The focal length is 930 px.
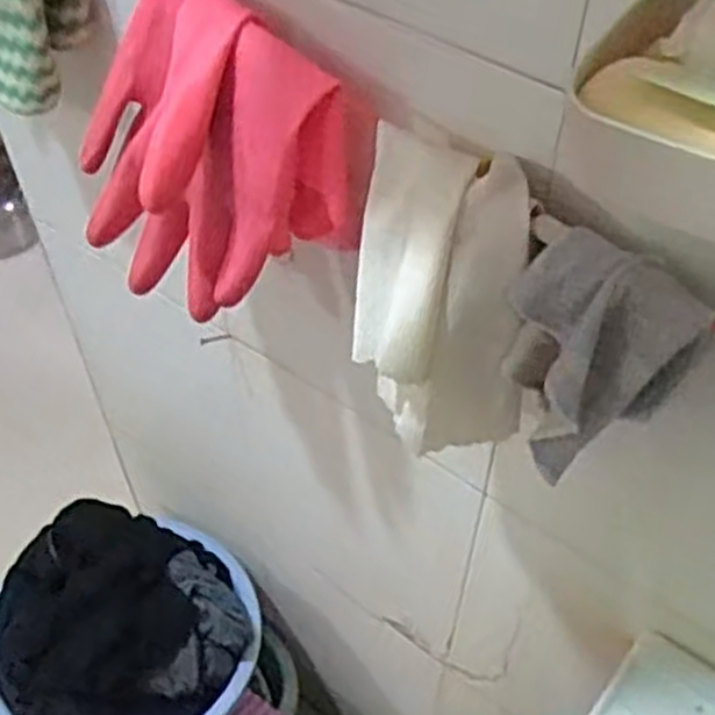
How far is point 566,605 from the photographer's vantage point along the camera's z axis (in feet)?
2.25

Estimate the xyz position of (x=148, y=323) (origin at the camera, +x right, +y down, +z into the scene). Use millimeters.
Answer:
(-214, -34, 937)

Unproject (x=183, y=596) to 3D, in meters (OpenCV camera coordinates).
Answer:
(-0.189, 0.260, 0.977)

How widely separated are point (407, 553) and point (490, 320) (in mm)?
408

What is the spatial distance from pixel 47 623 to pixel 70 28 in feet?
2.00

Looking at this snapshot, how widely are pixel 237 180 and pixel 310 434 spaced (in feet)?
1.02

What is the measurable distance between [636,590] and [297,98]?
0.37 meters

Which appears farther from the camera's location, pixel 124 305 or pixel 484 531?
pixel 124 305

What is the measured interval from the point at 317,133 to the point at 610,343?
181 mm

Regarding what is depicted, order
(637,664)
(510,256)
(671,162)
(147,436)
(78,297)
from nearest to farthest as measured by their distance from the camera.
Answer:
(671,162), (510,256), (637,664), (78,297), (147,436)

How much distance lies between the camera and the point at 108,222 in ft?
1.85

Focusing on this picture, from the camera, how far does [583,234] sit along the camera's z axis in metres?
0.41

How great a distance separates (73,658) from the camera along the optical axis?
905mm

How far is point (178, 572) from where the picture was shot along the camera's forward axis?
3.299 ft

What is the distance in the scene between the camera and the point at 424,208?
0.44 metres

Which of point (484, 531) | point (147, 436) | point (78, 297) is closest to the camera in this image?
point (484, 531)

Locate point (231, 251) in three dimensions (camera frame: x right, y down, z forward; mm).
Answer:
(-72, -60, 532)

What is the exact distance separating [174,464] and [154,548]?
10.7 centimetres

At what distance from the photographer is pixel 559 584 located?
0.68 metres

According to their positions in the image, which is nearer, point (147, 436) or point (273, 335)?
point (273, 335)

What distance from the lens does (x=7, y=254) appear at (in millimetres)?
1808

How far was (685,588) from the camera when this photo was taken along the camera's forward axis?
57.6 centimetres

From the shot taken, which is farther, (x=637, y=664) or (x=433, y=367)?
(x=637, y=664)
